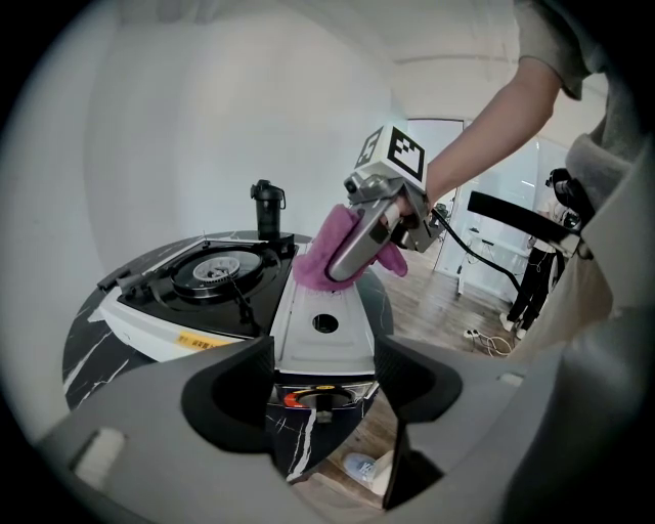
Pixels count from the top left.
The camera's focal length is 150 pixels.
Judge whether the surface at column 325, row 164 lies more than 0.5 metres away from the camera. Yes or no?
=> yes
Could you estimate how far the surface at column 186, row 305 is from the camera? Round it.
=> roughly 0.12 metres
How far does the surface at column 338, row 229 lie from the point of view of this shot? Round it.
=> roughly 0.16 metres
What's the distance from my viewpoint to the surface at column 428, row 333? Round it.
=> roughly 1.05 metres
Does the camera see the surface at column 258, row 320 at a greater distance than the surface at column 242, row 347? Yes or no?
=> yes
Find the real distance, not the image one, between the surface at column 200, row 295 and the surface at column 338, row 229. Round it.
=> roughly 0.16 metres
How far is the surface at column 200, row 295 from me, looking through this camera? Round it.
=> roughly 0.13 metres
Taking depth into account, what's the distance between the surface at column 428, row 333 and the surface at column 258, row 320? Round it.
=> roughly 1.37 metres
